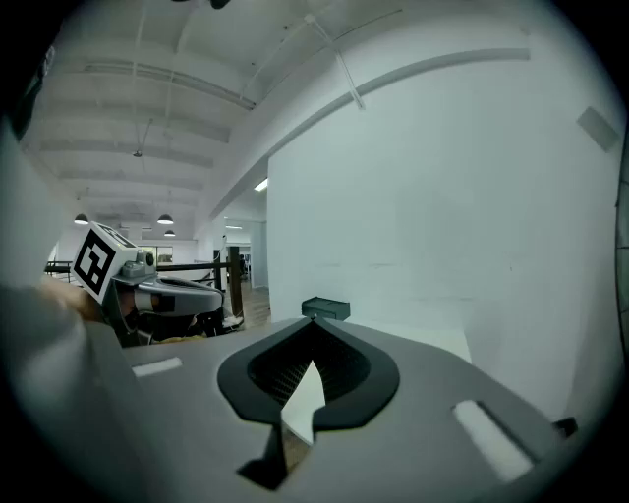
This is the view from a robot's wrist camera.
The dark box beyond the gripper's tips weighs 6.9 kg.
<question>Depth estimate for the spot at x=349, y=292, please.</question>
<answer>That's 75.9 centimetres.</answer>
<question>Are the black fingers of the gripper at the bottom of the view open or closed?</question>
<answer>The gripper is closed, with its fingertips meeting.</answer>
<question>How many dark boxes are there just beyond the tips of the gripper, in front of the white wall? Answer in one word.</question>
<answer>One</answer>
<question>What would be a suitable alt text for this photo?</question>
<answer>A fisheye view over a gripper with black fingers, facing a large white wall in a high-ceilinged room, with a device bearing a black-and-white square marker on the left.</answer>
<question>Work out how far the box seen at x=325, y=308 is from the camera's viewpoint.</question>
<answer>Maybe 72.3 centimetres.</answer>
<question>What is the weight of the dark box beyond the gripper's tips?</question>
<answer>The dark box weighs 6.9 kg.</answer>
